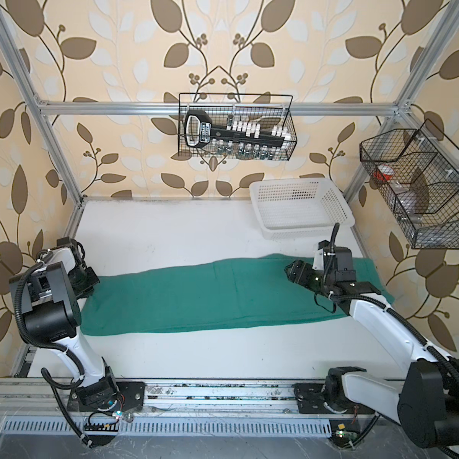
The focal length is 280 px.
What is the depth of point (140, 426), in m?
0.721
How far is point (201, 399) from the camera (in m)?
0.764
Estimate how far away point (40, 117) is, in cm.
94.4
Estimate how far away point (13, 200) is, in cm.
84.3
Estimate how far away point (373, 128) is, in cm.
100.6
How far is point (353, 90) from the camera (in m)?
0.905
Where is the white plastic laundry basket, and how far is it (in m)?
(307, 207), 1.198 m
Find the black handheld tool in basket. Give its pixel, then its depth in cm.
(200, 130), 86.1 cm
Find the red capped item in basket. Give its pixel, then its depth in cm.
(384, 170), 89.0 cm
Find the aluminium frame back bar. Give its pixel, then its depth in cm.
(46, 108), 92.7 cm
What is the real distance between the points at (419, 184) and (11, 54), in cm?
123.3
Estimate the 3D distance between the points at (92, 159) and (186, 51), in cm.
54.0
